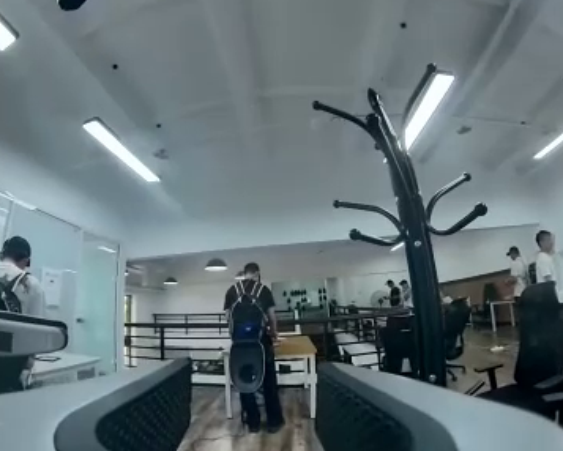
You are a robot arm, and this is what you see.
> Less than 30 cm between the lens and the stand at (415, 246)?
no
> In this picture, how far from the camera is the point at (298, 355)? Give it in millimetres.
2172 mm
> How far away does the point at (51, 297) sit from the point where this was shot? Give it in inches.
78.2 in
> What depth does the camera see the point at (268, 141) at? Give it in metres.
3.567 m
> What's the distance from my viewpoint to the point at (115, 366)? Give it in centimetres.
294.7 cm
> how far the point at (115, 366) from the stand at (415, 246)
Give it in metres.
4.485 m
